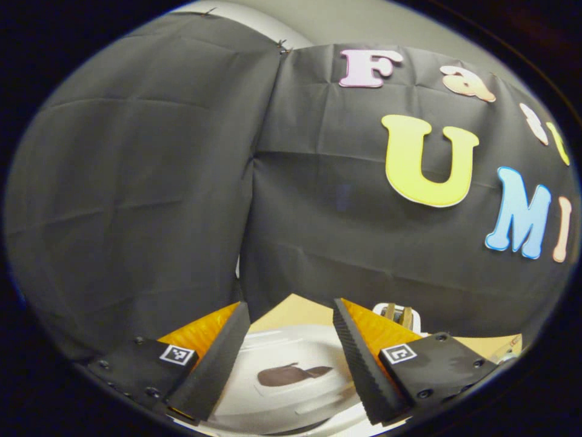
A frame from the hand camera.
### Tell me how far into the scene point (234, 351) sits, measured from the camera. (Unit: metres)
0.096 metres

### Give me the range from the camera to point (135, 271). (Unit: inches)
18.9 inches

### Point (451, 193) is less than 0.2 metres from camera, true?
no

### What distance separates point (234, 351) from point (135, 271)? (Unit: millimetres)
633 millimetres

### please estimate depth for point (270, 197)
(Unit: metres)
0.799 metres

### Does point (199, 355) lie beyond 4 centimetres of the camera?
yes

